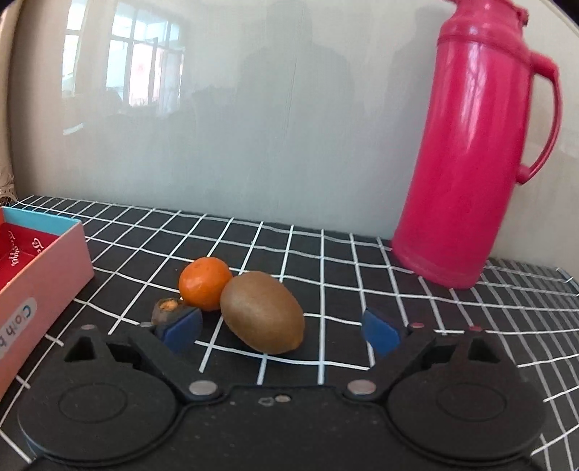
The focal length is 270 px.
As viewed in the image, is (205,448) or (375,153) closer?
(205,448)

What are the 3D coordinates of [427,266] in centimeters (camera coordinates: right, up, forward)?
(16.5, -2.2, 27.6)

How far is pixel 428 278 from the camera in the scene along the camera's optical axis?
276 mm

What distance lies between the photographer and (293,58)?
282mm

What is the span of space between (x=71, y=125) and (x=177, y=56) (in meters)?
0.25

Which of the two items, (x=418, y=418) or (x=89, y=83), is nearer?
(x=418, y=418)

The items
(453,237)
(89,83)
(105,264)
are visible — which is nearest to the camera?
(105,264)

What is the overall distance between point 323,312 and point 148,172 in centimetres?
33.5

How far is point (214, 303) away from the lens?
186mm

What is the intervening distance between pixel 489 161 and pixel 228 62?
0.33 metres

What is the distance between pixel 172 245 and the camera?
27.9 centimetres

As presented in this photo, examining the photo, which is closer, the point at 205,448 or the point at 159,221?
the point at 205,448

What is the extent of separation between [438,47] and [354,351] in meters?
0.33

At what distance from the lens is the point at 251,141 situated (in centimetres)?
34.0

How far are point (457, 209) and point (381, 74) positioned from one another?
0.19 meters

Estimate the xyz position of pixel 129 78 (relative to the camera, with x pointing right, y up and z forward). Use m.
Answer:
(-0.234, 0.256, 0.302)

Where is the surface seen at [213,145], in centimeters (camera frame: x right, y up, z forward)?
(-9.5, 14.1, 34.6)

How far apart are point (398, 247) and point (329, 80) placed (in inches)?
9.01

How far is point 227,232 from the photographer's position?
31.7 cm

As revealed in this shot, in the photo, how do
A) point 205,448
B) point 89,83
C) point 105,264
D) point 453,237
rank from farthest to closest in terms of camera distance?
point 89,83 → point 453,237 → point 105,264 → point 205,448

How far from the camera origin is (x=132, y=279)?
22.2 cm

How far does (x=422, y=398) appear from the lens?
48mm

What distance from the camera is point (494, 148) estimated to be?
0.650 feet
